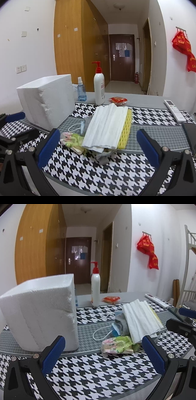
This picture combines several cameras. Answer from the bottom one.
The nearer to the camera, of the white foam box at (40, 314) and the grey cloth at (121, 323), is the white foam box.
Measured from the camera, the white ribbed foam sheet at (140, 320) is 221 millimetres away.
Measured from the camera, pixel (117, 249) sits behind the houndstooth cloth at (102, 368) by 1458 millimetres.
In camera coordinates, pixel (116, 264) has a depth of 1766 millimetres.
